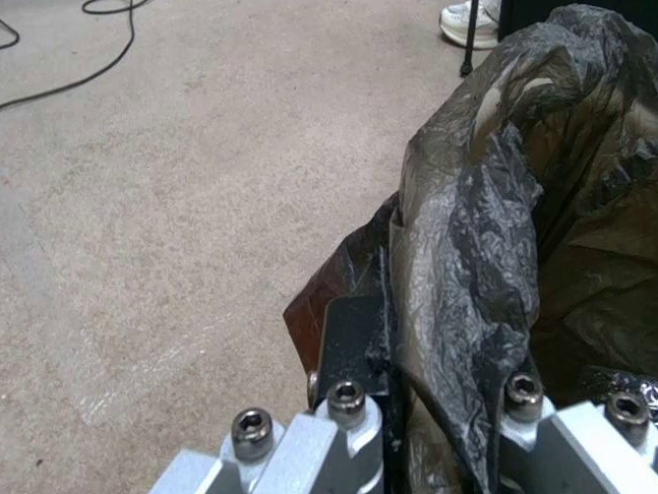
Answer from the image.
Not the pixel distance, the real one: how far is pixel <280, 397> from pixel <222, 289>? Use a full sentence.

A straight line from pixel <280, 397> to pixel <222, 289> would be 178 mm long.

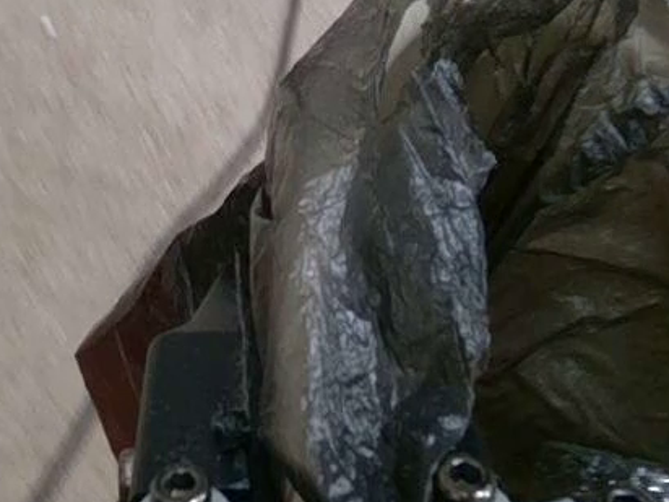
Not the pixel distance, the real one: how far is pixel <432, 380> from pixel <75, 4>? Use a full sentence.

A straight line from pixel <432, 380> to pixel <75, 4> would be 624 mm long.

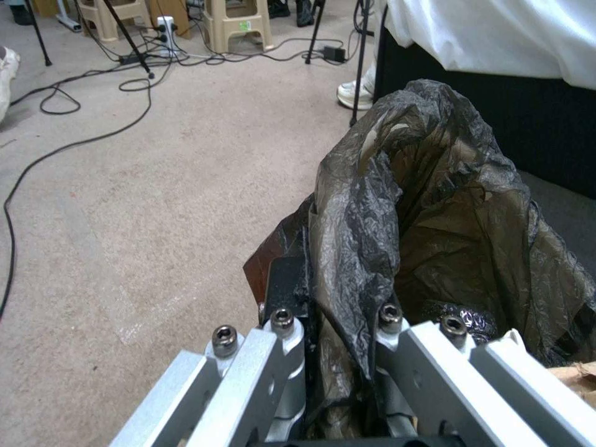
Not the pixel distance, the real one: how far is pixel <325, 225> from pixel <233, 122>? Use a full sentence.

A straight line from pixel <325, 225> to pixel <233, 122> would be 1121 mm long.

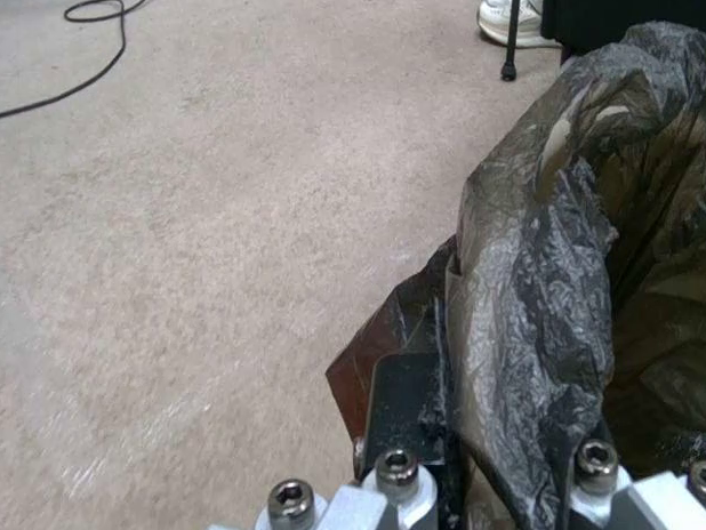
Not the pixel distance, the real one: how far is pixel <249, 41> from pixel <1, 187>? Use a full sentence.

A straight line from pixel <249, 41> to pixel <1, 187> would be 550 mm long.

